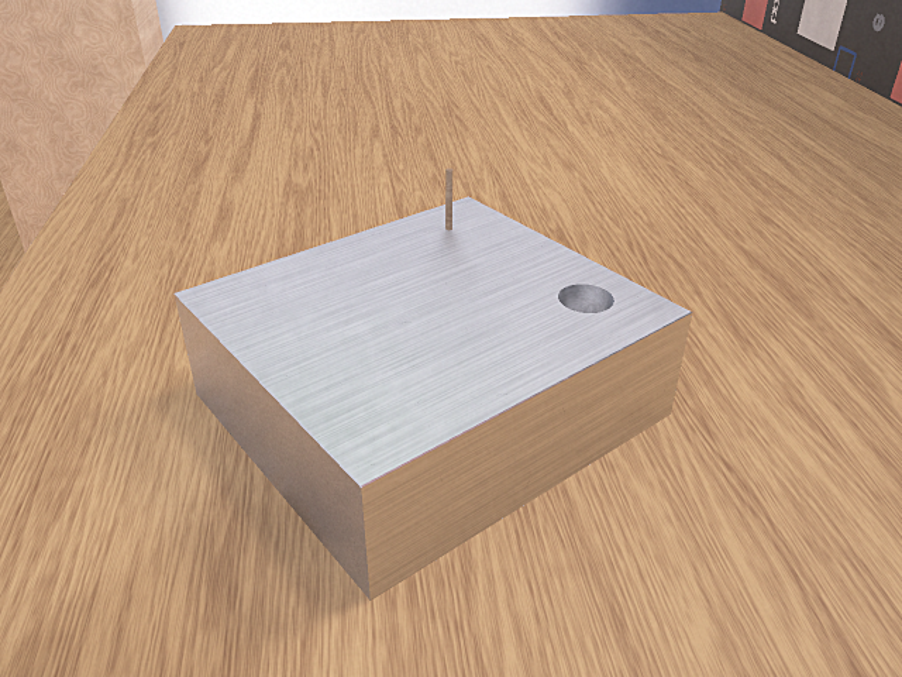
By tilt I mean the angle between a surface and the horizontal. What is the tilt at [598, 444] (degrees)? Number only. 90
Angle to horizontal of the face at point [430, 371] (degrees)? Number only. 0
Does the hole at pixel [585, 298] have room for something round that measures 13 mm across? yes
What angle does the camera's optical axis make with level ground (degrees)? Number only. 34
